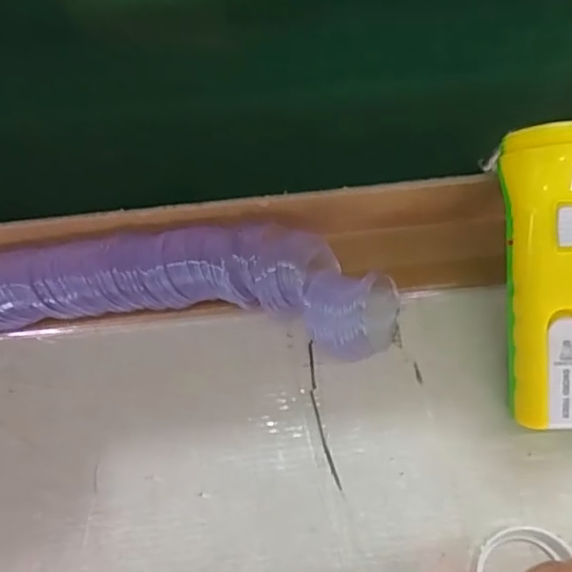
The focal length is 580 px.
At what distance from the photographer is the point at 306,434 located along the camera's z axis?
33.1 centimetres

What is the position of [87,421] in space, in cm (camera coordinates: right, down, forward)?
(-11.8, 8.0, 33.5)

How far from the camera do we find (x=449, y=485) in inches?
12.58

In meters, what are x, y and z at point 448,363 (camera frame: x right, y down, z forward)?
(0.096, 0.047, 0.348)

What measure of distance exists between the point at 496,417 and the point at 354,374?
0.084 m

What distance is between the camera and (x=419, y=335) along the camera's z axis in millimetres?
355

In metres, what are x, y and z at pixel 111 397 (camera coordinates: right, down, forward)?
(-0.105, 0.068, 0.343)

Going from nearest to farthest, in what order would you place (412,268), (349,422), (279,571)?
(279,571) → (349,422) → (412,268)

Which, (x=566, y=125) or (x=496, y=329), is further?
(x=496, y=329)

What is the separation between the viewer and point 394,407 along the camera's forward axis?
0.338 meters

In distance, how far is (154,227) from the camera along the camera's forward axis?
0.341 metres

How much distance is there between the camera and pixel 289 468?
32.4 cm

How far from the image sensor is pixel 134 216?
13.32 inches

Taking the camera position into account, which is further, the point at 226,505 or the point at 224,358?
the point at 224,358

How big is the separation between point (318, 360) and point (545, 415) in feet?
0.411

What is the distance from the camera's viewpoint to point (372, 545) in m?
0.309

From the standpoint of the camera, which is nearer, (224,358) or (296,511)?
(296,511)

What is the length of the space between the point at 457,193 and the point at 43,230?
24.7cm

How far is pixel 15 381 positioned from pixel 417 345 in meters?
0.244

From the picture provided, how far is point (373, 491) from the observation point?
32.0 centimetres

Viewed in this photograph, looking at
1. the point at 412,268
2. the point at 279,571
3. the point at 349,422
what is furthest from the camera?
the point at 412,268

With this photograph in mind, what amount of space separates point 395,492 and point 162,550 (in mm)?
131

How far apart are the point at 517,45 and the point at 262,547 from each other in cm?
77.1
